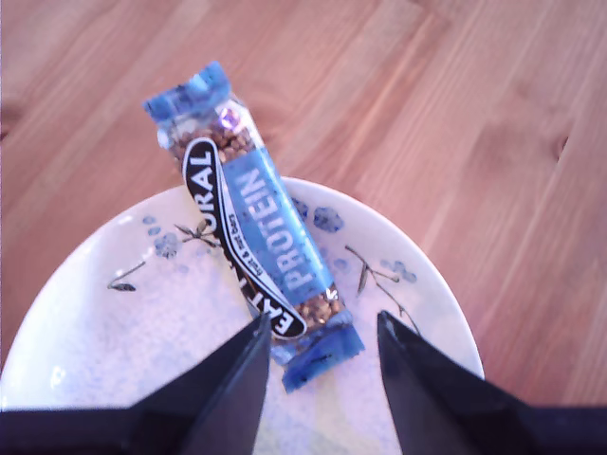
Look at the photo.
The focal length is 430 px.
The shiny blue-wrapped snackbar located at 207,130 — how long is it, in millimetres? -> 136
